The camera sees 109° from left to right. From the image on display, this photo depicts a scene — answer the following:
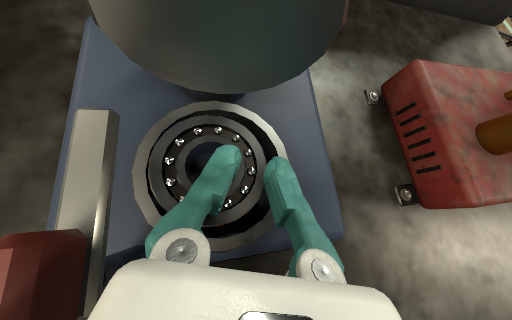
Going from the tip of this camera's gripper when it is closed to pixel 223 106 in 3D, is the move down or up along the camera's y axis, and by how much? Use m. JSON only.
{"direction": "up", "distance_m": 0.043}

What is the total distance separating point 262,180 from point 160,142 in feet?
0.22

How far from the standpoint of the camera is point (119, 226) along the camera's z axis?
0.11 meters

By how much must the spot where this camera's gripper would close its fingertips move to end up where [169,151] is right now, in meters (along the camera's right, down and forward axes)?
(-0.051, -0.009, -0.009)

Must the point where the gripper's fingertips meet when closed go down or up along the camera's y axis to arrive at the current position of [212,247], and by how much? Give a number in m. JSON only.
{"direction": "down", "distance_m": 0.048}

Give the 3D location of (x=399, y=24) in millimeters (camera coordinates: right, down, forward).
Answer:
(270, -255, 349)

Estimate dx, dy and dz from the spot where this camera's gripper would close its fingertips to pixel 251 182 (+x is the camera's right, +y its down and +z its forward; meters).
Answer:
(0.000, 0.011, -0.002)

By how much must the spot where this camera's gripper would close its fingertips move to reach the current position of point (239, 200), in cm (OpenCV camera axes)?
(-0.8, 2.2, -0.8)

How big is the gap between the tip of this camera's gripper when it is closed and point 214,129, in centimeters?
3.4

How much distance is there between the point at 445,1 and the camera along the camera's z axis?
37.9cm

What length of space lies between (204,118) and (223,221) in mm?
67

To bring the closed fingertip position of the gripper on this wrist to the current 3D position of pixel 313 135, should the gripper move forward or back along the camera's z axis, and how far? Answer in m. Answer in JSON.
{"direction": "forward", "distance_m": 0.043}

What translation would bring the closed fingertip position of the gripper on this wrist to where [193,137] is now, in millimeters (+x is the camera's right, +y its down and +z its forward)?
(-38, -18, -3)

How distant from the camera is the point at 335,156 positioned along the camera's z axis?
0.741 ft

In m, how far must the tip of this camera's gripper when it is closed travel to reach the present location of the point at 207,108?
0.05

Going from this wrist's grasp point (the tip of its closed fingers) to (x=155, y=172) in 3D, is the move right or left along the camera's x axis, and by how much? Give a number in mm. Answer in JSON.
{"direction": "left", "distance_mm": 55}

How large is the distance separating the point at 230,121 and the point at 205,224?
0.07 m

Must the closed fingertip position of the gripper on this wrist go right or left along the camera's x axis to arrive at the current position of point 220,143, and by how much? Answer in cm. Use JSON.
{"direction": "left", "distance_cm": 2.0}

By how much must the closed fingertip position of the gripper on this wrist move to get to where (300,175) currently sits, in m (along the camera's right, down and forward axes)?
(0.039, 0.009, 0.028)

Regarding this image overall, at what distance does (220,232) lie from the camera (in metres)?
0.12
